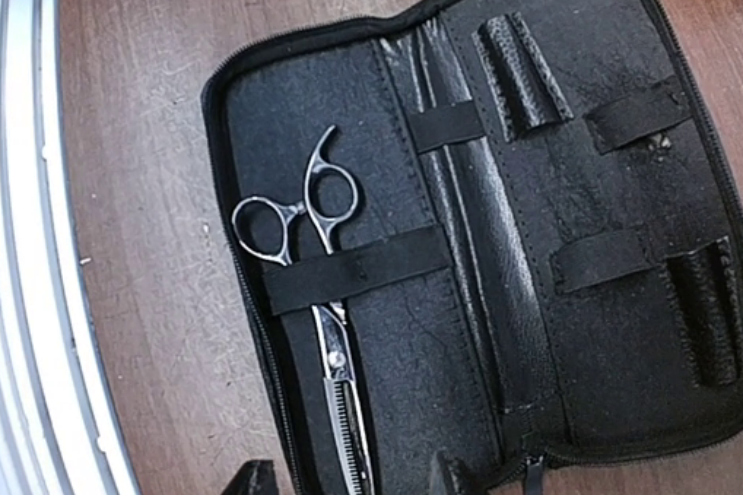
Splitting the image down the middle and listing items per half, on which half's list, right or left, does the black case at (543, 270) appear? right
Suppose the robot wants the black case at (543, 270) to leave its view as fast as possible. Should it rotate the camera right or left? left
